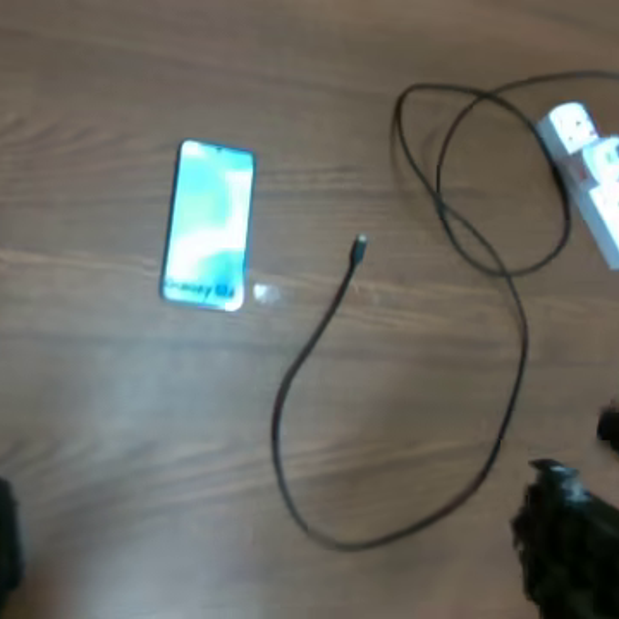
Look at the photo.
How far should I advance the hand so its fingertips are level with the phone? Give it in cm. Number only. 43.7
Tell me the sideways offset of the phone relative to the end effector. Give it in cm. 4.2 to the left
